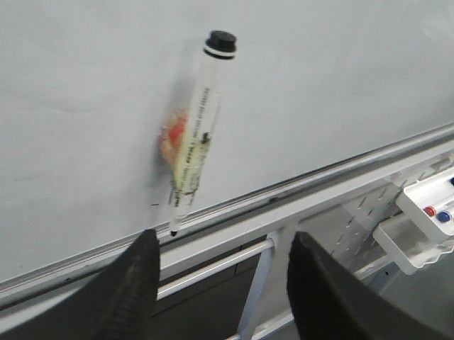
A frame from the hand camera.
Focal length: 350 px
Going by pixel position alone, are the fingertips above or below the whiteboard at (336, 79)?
Below.
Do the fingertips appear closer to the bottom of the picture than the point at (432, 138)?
Yes.
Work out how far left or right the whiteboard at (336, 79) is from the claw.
Right: 3.2 inches.
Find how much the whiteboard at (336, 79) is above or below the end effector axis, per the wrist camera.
Up: 1.4 inches.
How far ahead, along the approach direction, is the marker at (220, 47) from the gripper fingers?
2.7 inches.
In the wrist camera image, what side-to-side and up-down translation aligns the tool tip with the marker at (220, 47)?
Left: 0.1 inches, up: 2.4 inches.
